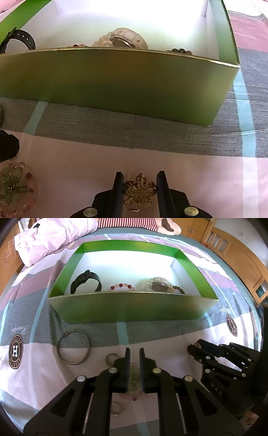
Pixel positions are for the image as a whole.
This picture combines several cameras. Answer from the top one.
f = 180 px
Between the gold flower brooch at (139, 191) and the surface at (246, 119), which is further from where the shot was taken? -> The surface at (246, 119).
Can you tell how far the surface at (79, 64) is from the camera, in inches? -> 4.8 inches.
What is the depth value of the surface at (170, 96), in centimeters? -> 13.0 centimeters.
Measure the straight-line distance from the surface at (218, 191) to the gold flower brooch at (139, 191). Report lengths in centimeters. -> 6.2 centimeters.
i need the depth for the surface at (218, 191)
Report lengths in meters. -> 0.118 meters.
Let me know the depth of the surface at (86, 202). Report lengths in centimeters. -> 12.3 centimeters.
